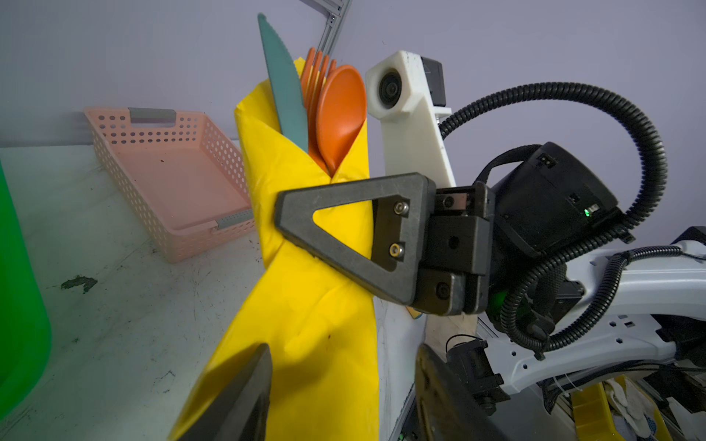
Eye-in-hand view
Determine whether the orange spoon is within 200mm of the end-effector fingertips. yes
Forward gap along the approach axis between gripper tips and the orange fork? 72mm
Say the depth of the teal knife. 108mm
